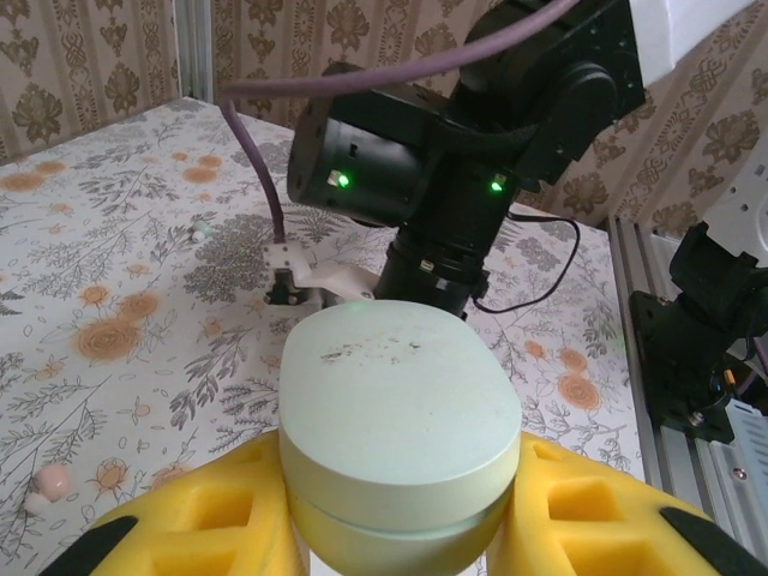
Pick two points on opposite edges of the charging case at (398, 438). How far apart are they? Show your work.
Real span: about 3.5 cm
Edge pixels: (280, 438), (520, 438)
Span in the image = 520 - 280 = 240 px
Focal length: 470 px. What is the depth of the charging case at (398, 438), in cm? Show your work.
Depth = focal length * real span / span in the image = 470 * 3.5 / 240 = 6.9 cm
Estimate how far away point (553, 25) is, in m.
0.207
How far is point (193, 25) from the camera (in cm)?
74.5
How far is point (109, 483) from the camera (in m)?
0.283
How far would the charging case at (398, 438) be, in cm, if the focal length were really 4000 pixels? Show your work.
Depth = focal length * real span / span in the image = 4000 * 3.5 / 240 = 58.3 cm
